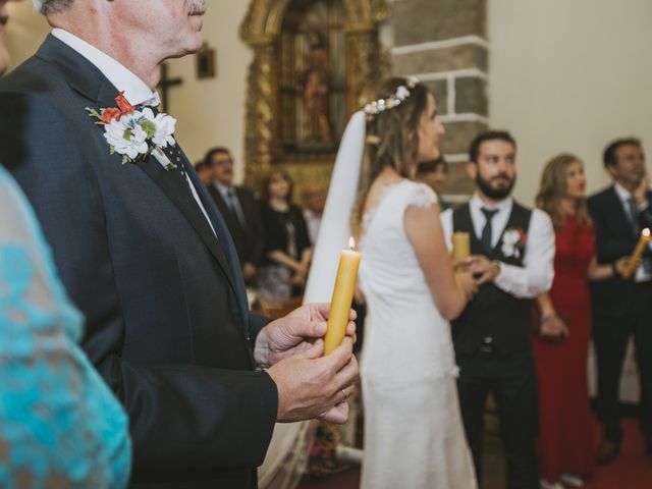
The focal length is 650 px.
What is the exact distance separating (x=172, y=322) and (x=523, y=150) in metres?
4.64

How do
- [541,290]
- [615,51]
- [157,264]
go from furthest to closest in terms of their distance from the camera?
1. [615,51]
2. [541,290]
3. [157,264]

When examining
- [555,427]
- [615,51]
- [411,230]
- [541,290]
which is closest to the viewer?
[411,230]

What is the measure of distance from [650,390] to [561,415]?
0.77 metres

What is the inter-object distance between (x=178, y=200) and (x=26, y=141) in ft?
0.93

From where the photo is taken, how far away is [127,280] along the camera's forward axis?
3.45 feet

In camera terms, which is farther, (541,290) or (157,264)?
(541,290)

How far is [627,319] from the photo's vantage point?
170 inches

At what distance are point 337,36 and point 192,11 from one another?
20.2 ft

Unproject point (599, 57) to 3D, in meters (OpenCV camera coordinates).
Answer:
(2.09, -1.43, 4.98)

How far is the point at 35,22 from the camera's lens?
8078 millimetres

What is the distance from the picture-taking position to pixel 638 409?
5.02 meters

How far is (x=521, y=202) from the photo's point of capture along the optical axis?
528 cm

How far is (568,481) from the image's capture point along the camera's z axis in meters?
3.84

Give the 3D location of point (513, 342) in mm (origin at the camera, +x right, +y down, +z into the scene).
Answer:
(907, 474, 3141)

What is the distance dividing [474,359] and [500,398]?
0.79ft

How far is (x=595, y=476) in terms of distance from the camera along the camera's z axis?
394cm

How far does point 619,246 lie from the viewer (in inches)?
172

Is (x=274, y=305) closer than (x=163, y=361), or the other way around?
(x=163, y=361)

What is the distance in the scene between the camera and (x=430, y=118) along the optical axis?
8.91 ft

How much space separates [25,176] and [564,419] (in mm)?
3688

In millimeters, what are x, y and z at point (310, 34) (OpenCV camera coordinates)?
(-174, -2323, 7188)

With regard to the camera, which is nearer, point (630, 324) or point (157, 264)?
point (157, 264)
